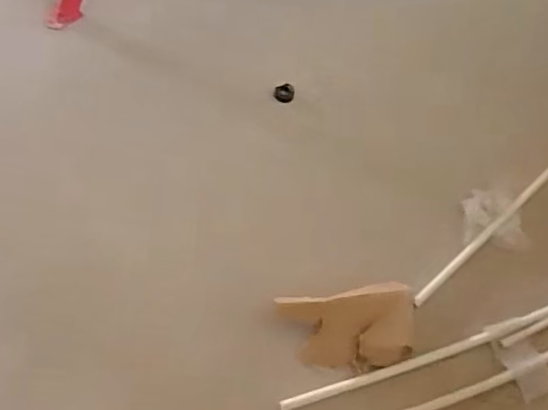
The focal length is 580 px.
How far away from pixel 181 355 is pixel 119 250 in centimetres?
35.5

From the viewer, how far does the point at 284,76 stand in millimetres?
2117

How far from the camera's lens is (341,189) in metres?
1.72

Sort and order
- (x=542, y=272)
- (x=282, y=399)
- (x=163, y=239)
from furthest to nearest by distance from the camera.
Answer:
(x=163, y=239)
(x=542, y=272)
(x=282, y=399)

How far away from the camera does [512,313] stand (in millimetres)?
1372

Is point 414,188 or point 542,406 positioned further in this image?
point 414,188

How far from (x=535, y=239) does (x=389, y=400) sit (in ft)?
1.89

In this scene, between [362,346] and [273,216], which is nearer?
[362,346]

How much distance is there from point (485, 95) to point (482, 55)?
16.3 cm

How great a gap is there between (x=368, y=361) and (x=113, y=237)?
0.74 meters

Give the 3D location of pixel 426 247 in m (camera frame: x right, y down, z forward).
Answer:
(0.388, 0.108, 1.466)

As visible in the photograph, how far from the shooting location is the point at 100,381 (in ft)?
4.12

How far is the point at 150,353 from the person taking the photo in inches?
52.31

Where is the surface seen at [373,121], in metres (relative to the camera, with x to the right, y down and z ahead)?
(0.407, -0.339, 2.350)

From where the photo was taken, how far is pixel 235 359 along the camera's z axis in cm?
131.2

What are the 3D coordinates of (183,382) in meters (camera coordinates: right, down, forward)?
(-0.200, 0.394, 1.281)

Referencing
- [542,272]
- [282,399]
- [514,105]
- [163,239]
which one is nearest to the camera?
[282,399]

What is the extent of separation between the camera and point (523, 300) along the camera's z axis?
4.550ft

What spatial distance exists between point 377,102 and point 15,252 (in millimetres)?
1510

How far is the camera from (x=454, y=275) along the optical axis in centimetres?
140.6

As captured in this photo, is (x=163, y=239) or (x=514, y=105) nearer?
(x=163, y=239)

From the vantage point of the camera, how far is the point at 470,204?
1508 mm

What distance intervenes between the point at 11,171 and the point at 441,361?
1207 millimetres
